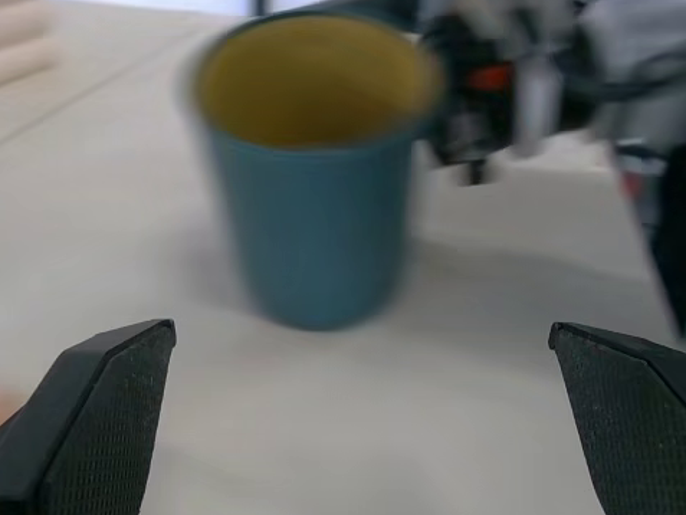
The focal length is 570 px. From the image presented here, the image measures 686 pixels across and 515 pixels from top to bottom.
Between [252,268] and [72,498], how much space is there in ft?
0.529

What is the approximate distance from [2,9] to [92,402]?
1.603ft

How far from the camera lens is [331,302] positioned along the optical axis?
22.1 centimetres

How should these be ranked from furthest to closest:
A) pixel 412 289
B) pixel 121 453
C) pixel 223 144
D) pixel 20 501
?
pixel 412 289, pixel 223 144, pixel 121 453, pixel 20 501

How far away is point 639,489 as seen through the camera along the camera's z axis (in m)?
0.076

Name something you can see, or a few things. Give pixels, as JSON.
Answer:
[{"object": "mug", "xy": [317, 179]}]

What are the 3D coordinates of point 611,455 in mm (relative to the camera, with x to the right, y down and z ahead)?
(39, 29, 83)

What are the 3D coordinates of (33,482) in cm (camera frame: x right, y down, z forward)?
(-3.1, 2.3, 5.5)

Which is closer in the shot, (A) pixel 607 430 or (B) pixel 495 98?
(A) pixel 607 430

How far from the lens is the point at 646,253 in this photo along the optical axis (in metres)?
0.296

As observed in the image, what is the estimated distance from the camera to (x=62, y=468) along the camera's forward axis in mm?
59

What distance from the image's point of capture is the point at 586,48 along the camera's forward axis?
0.236 metres

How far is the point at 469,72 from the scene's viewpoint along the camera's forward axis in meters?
0.228

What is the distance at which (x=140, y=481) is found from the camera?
80 mm

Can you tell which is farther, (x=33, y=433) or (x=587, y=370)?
(x=587, y=370)

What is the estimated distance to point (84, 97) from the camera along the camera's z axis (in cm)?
44.1

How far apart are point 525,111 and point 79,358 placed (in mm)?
201

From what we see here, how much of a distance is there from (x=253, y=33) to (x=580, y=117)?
5.49 inches
